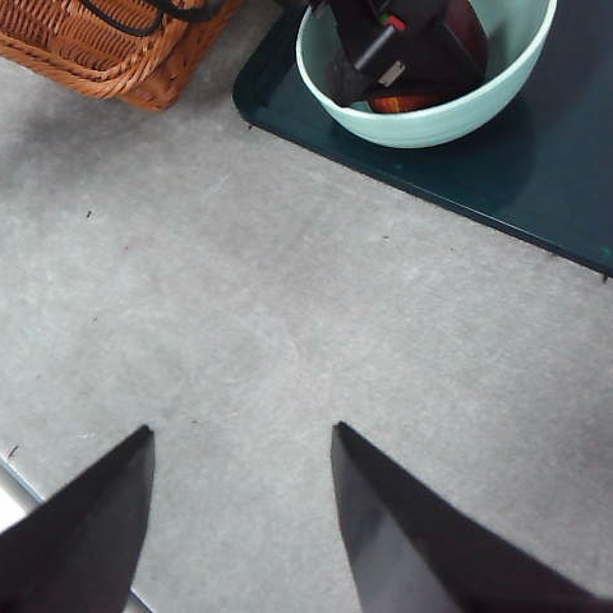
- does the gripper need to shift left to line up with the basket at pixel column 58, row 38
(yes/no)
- yes
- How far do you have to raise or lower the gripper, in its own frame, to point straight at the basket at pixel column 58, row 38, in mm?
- It's 101 millimetres up.
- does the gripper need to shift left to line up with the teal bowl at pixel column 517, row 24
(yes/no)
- no
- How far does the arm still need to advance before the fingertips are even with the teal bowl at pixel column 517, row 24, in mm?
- It's 213 millimetres.
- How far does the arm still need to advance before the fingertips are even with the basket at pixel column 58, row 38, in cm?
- 38.0 centimetres from the fingertips.
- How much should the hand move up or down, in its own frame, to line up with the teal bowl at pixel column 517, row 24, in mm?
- It's 98 millimetres up.
